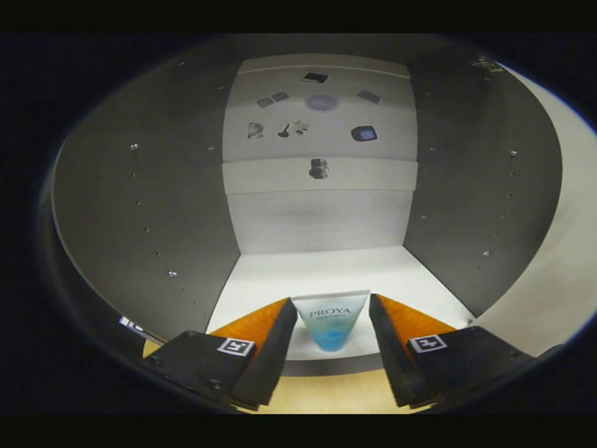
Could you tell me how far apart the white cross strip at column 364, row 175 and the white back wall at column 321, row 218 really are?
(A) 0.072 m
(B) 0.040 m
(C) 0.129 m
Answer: C
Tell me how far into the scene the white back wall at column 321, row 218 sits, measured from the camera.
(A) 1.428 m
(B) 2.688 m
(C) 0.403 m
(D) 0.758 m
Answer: C
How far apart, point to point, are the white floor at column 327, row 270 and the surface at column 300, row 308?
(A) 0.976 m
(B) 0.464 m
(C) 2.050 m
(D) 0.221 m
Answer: D
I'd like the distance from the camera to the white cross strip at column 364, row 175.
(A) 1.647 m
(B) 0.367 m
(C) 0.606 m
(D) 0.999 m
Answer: B
